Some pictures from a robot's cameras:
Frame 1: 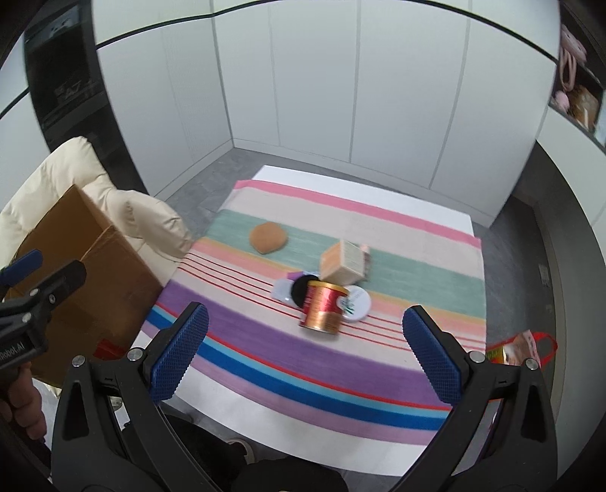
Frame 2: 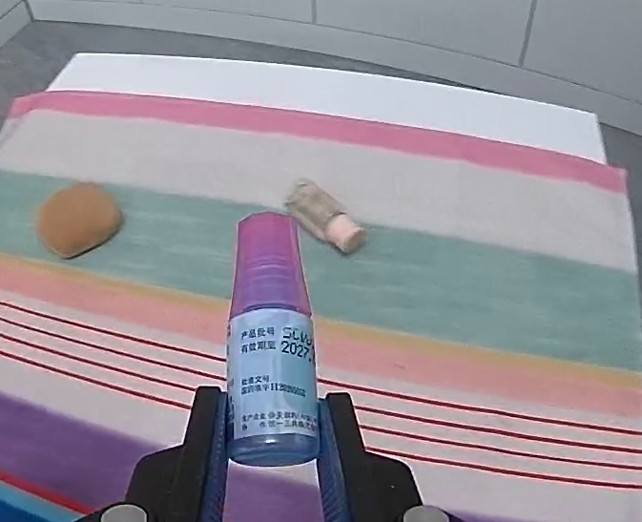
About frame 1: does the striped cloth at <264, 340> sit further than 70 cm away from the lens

No.

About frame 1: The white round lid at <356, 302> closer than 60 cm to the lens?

Yes.

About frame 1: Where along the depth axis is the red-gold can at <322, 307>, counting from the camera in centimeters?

28.1 cm.

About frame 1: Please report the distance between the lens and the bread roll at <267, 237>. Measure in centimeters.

41.5 cm.

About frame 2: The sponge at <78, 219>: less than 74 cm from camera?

Yes.

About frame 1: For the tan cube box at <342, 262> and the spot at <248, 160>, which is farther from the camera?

The spot at <248, 160>.

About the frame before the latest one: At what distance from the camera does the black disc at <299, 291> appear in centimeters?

32.6 cm.

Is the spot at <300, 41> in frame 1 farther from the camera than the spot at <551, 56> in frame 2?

No.

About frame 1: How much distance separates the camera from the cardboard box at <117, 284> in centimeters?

26.3 cm.

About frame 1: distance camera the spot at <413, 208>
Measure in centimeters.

47.5 cm.

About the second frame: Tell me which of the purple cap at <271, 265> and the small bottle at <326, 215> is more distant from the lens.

The small bottle.

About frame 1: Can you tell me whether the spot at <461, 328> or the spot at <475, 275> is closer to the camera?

The spot at <461, 328>.

